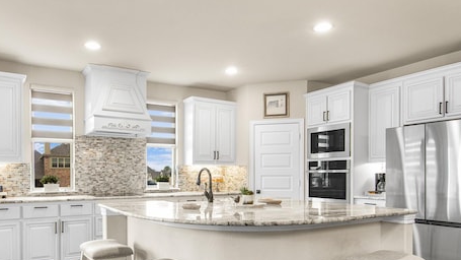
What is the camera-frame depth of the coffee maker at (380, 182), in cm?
527.7
